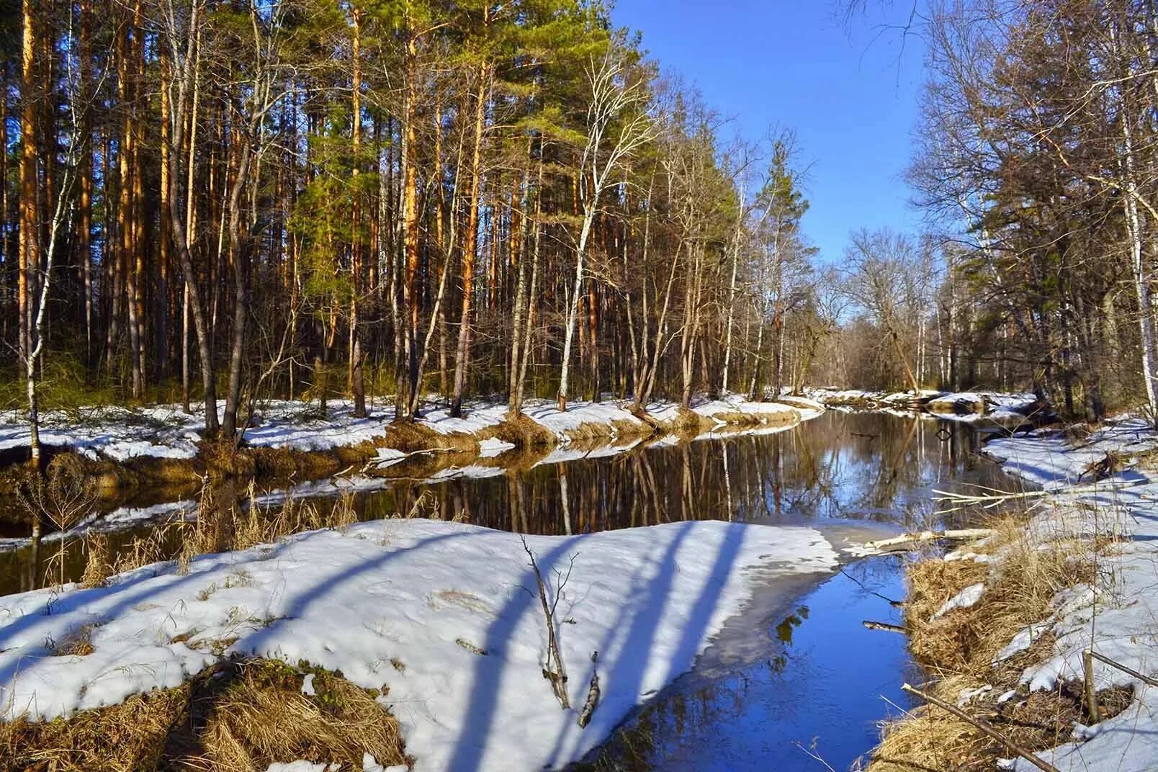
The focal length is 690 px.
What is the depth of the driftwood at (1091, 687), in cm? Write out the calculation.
Edges: (1084, 650), (1094, 723)
Physical span ≈ 35.4 cm
Span in the image = √((1094 − 1084)² + (723 − 650)²) = 74 px
Distance from the camera = focal length × physical span / span in the image = 690 × 35.4 / 74 = 330.1 cm
